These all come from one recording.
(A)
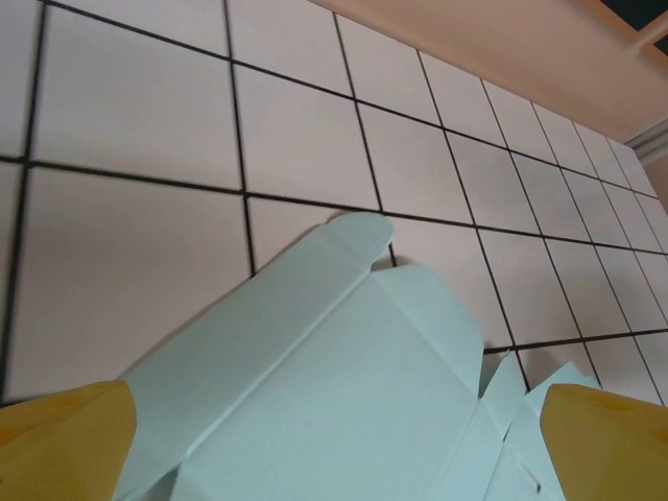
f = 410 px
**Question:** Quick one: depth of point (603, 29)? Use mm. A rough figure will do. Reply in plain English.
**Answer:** The depth of point (603, 29) is 473 millimeters.

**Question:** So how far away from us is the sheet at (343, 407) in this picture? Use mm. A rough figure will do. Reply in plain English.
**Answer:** The sheet at (343, 407) lies at roughly 210 millimeters from the camera.

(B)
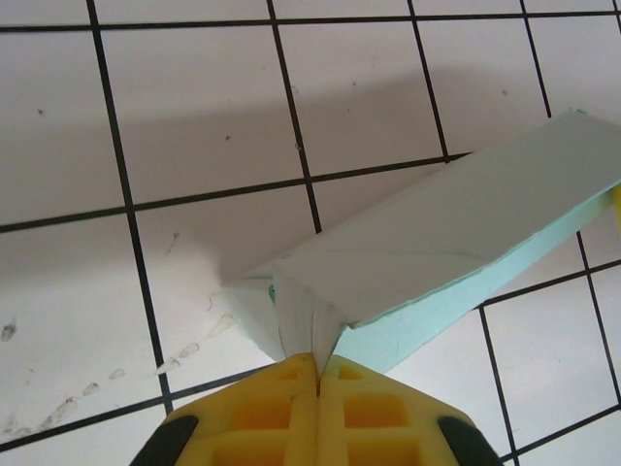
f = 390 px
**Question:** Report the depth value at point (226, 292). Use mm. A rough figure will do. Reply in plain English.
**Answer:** The camera's distance to point (226, 292) comes out to 210 millimeters.

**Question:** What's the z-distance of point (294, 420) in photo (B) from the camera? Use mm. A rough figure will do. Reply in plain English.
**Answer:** Point (294, 420) in photo (B) appears at a camera distance of 63 millimeters.

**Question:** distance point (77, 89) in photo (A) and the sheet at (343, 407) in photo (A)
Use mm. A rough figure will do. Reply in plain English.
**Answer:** The actual distance between point (77, 89) in photo (A) and the sheet at (343, 407) in photo (A) is close to 208 millimeters.

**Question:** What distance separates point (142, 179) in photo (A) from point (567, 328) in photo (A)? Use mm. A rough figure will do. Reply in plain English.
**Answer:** A straight line from point (142, 179) in photo (A) to point (567, 328) in photo (A) would be 347 millimeters long.

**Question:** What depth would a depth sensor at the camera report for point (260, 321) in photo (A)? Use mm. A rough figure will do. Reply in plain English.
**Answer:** The picture puts point (260, 321) in photo (A) at a depth of 205 millimeters.

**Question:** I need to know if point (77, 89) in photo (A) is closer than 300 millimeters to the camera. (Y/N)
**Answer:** Y

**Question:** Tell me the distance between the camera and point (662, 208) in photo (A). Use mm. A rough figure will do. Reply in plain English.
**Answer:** The camera depth at point (662, 208) in photo (A) is 637 millimeters.

